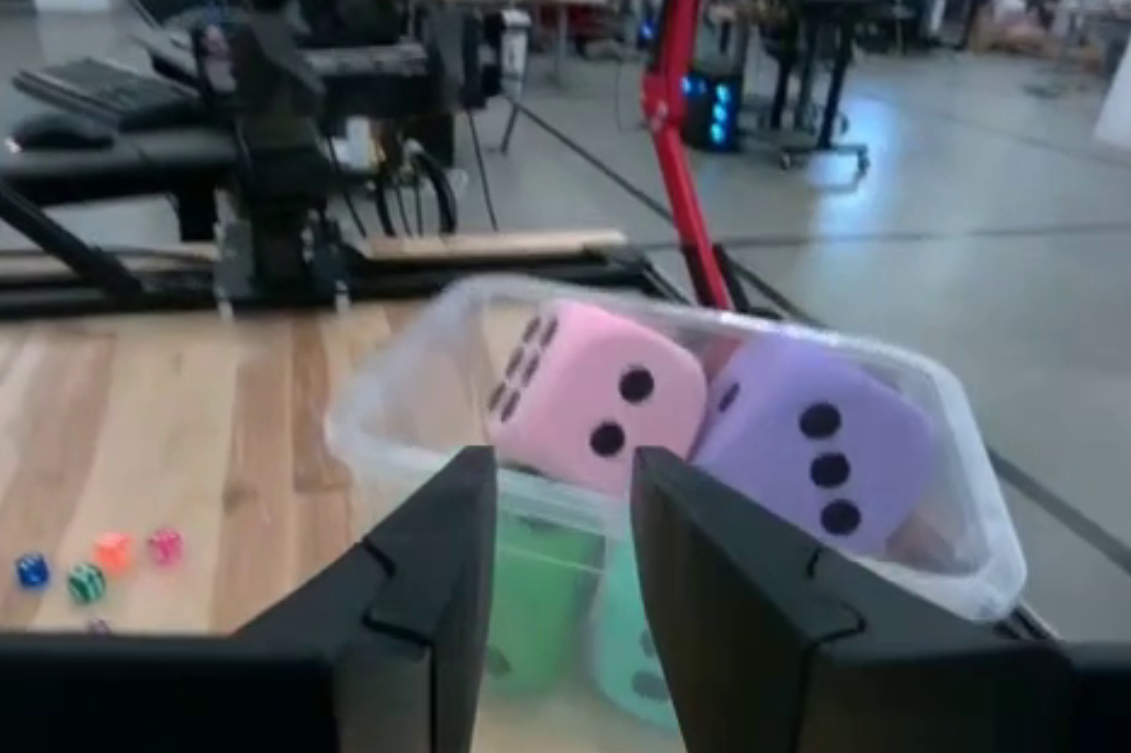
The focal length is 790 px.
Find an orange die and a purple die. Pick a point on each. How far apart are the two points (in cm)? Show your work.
Orange die: pixel (110, 553), depth ≈ 44.4 cm
Purple die: pixel (819, 439), depth ≈ 32.5 cm
Offset in the image plane ≈ 36.0 cm
Depth offset = 44.4 − 32.5 = 11.9 cm
Distance = √(offset in the image plane² + depth offset²) = √(36.0² + 11.9²) = 37.9 cm
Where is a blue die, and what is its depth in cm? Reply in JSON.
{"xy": [30, 565], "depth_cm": 43.1}
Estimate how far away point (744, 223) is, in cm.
369.1
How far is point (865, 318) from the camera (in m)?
2.841
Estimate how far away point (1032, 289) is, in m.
3.157
